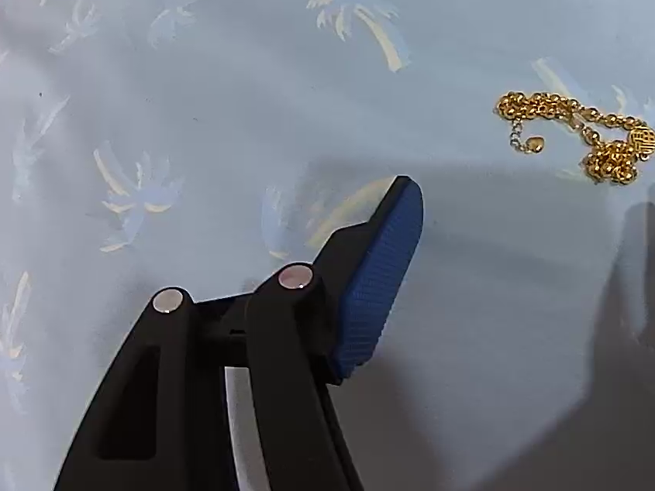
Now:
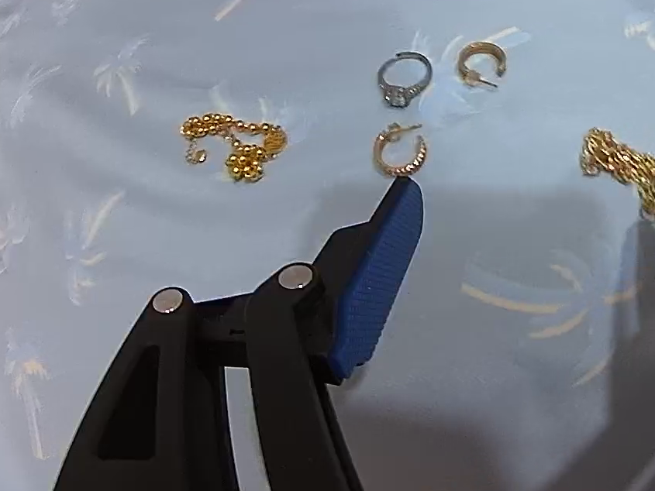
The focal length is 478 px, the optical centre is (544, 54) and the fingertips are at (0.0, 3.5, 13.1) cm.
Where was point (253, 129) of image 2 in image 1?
[610, 121]
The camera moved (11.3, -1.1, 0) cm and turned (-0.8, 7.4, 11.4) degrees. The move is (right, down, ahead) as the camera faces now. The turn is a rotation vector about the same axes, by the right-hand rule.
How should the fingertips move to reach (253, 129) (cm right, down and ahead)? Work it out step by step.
Same point in image 1: (610, 121)
Lens distortion: too large to triangulate
Estimated depth ≈ 15.1 cm
Right of the camera ≈ -10.8 cm
Down from the camera ≈ 2.8 cm
From the fingertips = (right, down, depth) - fingertips = (-10.8, 2.8, 15.1) - (0.0, 3.5, 13.1) = (-10.8, -0.7, 2.0) cm
Would the fingertips close on that exact spot? no
